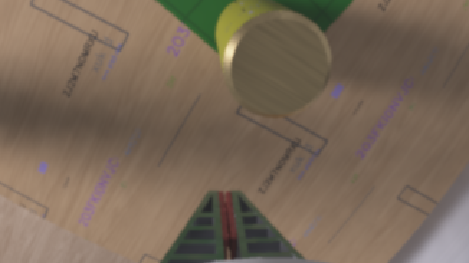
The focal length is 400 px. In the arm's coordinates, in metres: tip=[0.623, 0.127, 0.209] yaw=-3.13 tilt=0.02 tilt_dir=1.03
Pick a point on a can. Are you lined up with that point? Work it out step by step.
Can: pixel (272, 56)
Going straight down, the gripper lands at: (210, 62)
Offset right in the image: about 0.032 m
Offset up in the image: about 0.034 m
Image right, in the arm's axes = (cos(yaw), sin(yaw)) = (cos(-3.13), sin(-3.13)) = (-1.000, -0.012)
Image up, in the arm's axes = (-sin(yaw), cos(yaw)) = (0.012, -1.000)
Move = offset right * image right + offset up * image up = 0.032 * (-1.000, -0.012) + 0.034 * (0.012, -1.000) = (-0.032, -0.034) m
New position = tip + move = (0.623, 0.127) + (-0.032, -0.034) = (0.591, 0.093) m
Distance to move = sqrt((-0.032)^2 + (-0.034)^2) = 0.047 m
Lined up (within 0.02 m)? 0.047 >= 0.02, so no
